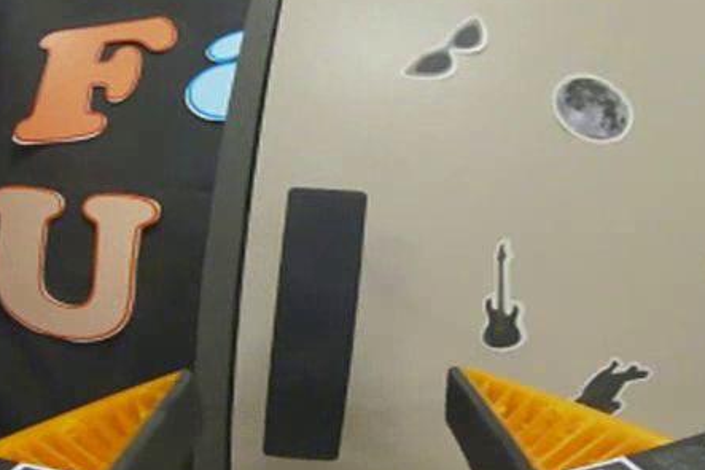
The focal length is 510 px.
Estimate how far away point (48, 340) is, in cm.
67.1
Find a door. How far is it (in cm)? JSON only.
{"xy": [572, 266], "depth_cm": 23.0}
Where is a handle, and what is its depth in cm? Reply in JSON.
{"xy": [315, 321], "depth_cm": 23.0}
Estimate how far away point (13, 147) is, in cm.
72.6
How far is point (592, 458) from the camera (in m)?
0.079
